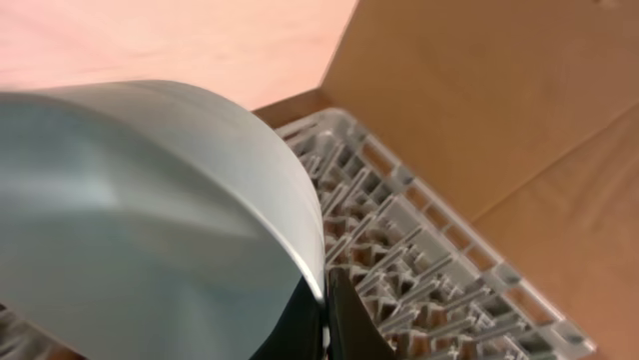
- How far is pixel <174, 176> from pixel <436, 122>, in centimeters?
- About 51.5 centimeters.
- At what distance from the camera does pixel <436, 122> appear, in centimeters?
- About 55.5 centimeters.
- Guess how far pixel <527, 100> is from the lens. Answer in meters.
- About 0.455 meters.
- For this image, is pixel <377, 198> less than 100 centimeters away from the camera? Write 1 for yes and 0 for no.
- 1
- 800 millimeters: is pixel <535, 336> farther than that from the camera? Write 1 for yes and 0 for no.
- 0
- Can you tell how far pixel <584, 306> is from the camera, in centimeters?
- About 51.1 centimeters.
